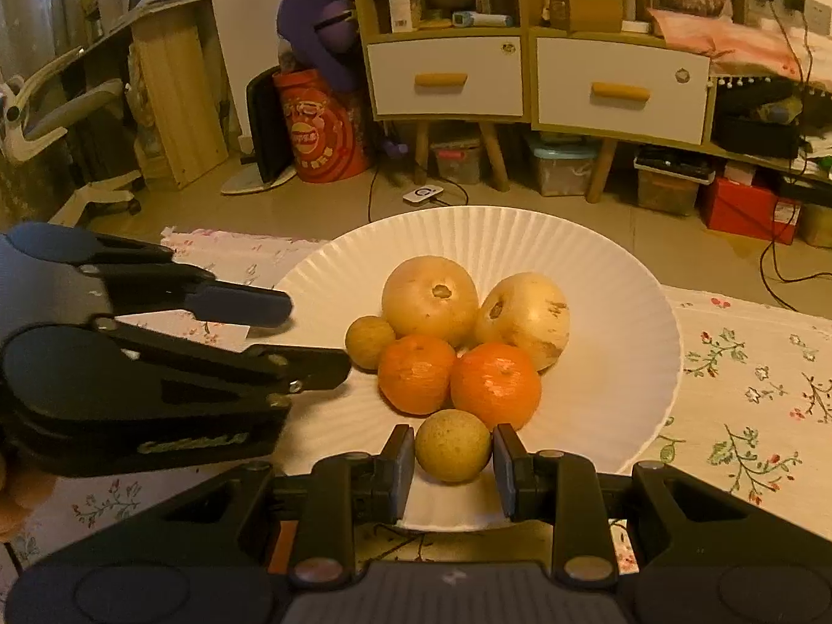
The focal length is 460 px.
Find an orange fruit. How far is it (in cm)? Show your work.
Location: (495, 383)
Endpoints: (459, 359), (536, 408)
Span in the image = √((536 - 459)² + (408 - 359)²) = 91 px
True span ≈ 3.8 cm
Distance from the camera = focal length · true span / span in the image = 460 · 3.8 / 91 = 19.2 cm
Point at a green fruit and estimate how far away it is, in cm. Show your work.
Location: (454, 438)
Endpoints: (452, 409), (452, 482)
Span in the image = 482 - 409 = 73 px
True span ≈ 2.4 cm
Distance from the camera = focal length · true span / span in the image = 460 · 2.4 / 73 = 15.1 cm
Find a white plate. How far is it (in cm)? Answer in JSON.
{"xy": [608, 396], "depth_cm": 18.9}
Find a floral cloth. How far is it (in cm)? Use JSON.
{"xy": [820, 421], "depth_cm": 18.2}
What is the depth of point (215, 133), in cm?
151.6
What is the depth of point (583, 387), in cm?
20.2
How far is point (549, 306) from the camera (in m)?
0.20
